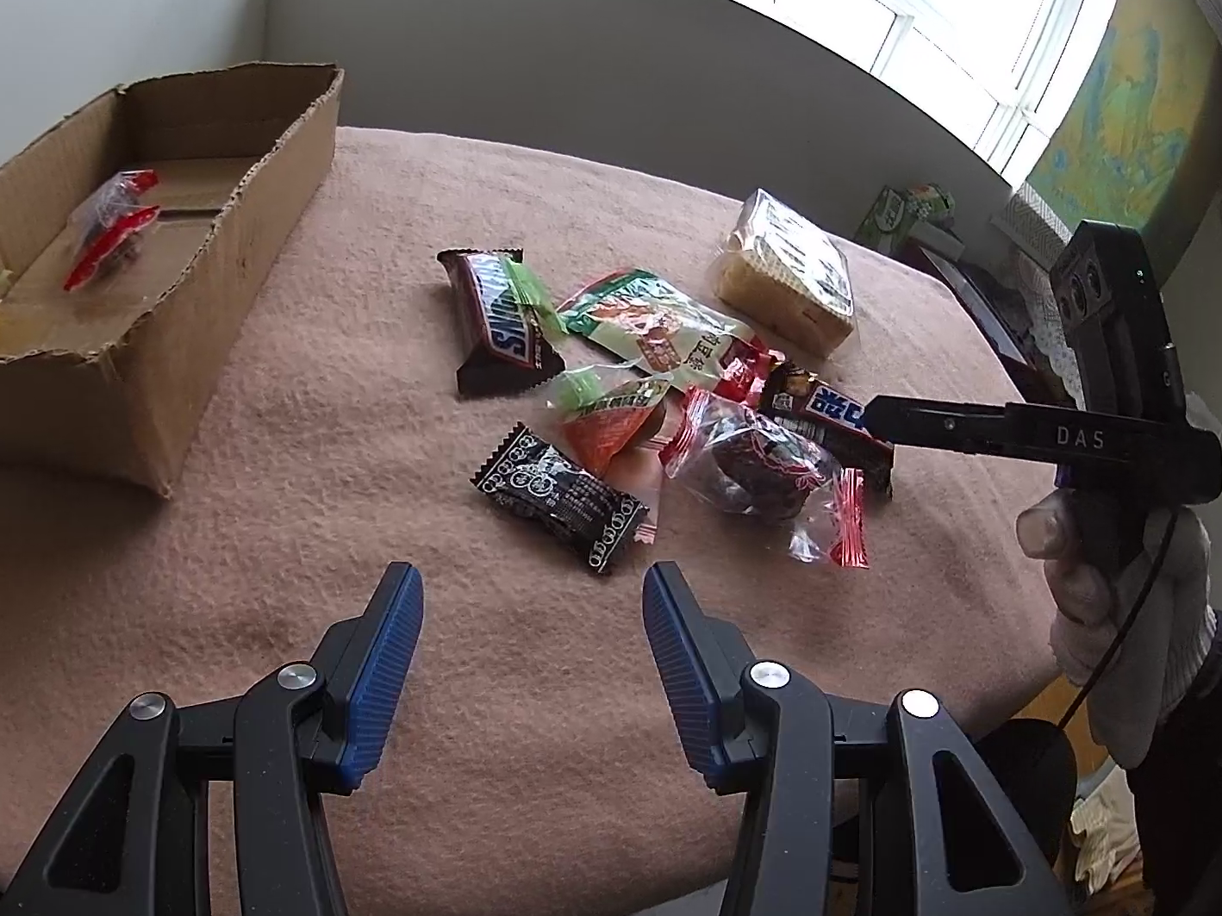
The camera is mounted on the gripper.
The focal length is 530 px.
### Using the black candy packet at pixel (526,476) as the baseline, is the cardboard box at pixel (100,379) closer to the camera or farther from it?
closer

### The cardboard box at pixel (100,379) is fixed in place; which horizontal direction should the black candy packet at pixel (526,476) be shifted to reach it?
left

